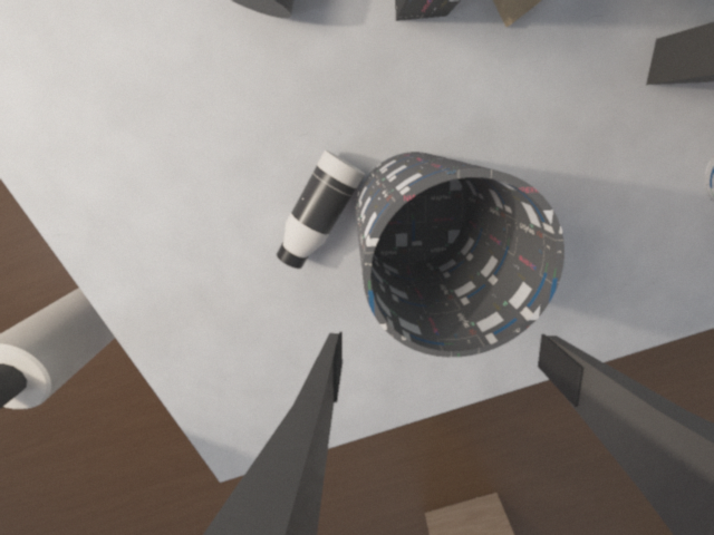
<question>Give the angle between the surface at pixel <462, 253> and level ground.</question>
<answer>90 deg.</answer>
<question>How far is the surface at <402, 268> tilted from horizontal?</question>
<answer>90 deg.</answer>
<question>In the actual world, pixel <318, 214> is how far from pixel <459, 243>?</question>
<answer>14.5 cm.</answer>
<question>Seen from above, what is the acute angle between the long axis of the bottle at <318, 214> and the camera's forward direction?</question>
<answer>36 deg.</answer>
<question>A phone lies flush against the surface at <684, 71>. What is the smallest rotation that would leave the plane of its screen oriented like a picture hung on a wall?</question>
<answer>0 deg.</answer>
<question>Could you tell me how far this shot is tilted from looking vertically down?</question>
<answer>21 deg.</answer>
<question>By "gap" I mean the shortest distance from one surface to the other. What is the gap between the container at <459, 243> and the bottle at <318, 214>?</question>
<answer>0.5 cm.</answer>
